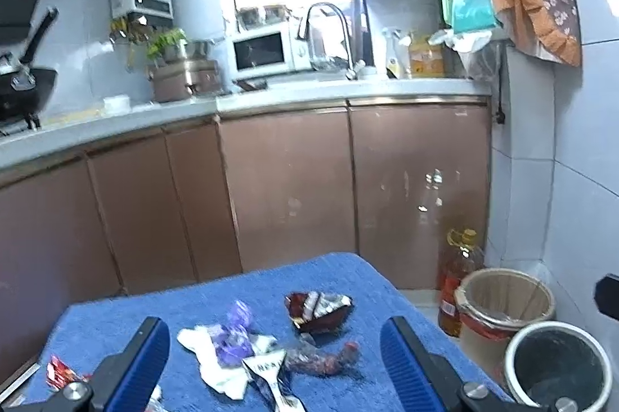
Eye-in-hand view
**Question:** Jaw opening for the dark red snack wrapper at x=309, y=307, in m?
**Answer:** 0.082 metres

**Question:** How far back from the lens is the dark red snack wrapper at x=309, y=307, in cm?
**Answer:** 46.9 centimetres

